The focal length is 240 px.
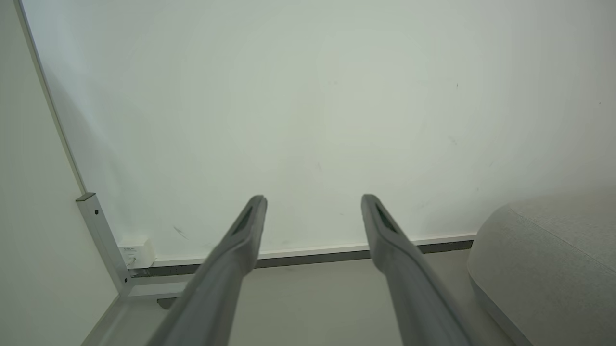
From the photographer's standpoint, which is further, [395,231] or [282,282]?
[282,282]

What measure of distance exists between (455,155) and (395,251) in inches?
31.98

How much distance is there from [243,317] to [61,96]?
77.9 centimetres

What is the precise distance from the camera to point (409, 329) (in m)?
0.063

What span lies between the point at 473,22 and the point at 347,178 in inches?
21.33

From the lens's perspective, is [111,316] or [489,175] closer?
[111,316]

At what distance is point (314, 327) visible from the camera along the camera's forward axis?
0.634 m

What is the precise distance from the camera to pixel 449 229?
85.8 centimetres

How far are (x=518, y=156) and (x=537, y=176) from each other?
0.441 feet

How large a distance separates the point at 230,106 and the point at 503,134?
2.768ft

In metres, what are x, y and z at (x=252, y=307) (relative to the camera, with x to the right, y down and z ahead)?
(-0.168, 0.371, 0.696)

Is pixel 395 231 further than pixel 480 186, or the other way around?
pixel 480 186

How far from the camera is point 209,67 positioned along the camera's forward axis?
0.595m

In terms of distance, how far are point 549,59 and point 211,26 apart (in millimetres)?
954

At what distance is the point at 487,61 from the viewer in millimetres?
644

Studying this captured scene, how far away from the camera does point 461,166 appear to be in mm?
764

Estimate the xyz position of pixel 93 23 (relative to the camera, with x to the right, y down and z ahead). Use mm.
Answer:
(-522, -390, 531)

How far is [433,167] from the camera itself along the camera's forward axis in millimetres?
757

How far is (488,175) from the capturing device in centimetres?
78.5

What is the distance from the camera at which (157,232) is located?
2.493ft

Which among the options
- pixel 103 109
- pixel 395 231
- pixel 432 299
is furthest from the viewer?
pixel 103 109

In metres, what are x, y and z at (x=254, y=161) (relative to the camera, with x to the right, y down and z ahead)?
(-0.161, -0.066, 0.698)

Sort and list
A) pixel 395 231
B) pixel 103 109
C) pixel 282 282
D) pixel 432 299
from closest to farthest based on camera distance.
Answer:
pixel 432 299 → pixel 395 231 → pixel 103 109 → pixel 282 282
